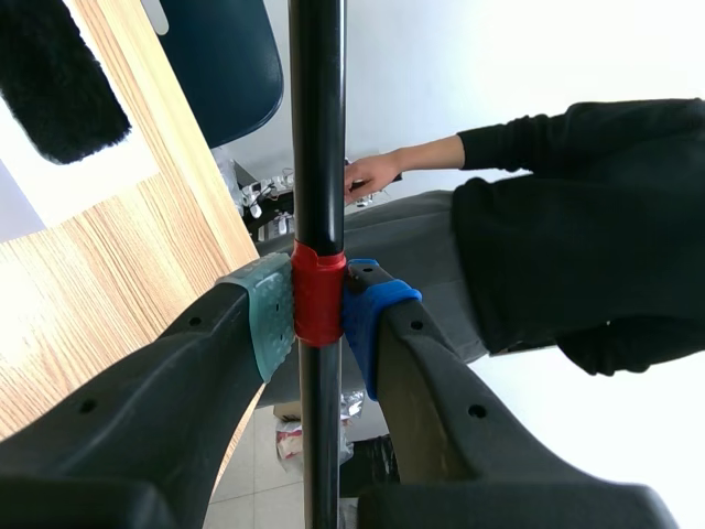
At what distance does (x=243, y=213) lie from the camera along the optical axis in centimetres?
198.0

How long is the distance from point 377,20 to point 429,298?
3.486ft

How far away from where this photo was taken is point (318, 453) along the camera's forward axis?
0.14 metres

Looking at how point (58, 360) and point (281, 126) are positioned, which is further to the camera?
point (281, 126)

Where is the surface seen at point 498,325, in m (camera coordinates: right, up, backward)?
(0.230, -0.105, -0.712)

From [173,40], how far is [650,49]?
1625 mm

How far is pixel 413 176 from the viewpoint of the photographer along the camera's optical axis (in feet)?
6.43

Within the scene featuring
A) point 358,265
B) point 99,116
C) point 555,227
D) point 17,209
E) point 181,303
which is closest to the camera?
point 358,265

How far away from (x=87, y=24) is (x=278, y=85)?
0.894 feet

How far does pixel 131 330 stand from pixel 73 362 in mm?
61

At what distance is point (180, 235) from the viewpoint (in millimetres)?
466

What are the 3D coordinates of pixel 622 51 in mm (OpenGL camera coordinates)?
(927, 742, -1496)

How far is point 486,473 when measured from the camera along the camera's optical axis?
56mm

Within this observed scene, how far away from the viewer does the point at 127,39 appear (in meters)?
0.44

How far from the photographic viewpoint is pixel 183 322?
0.09m

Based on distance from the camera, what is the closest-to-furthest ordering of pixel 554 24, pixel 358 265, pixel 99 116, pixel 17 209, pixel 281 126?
pixel 358 265
pixel 17 209
pixel 99 116
pixel 554 24
pixel 281 126

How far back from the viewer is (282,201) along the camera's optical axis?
2.01 meters

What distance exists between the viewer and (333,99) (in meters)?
0.10

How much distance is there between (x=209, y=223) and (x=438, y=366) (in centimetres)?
49.5

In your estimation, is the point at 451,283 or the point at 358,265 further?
the point at 451,283

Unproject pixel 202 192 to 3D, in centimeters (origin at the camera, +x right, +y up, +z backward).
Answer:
(-19.1, 8.4, -52.1)

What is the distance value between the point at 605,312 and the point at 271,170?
1610 millimetres
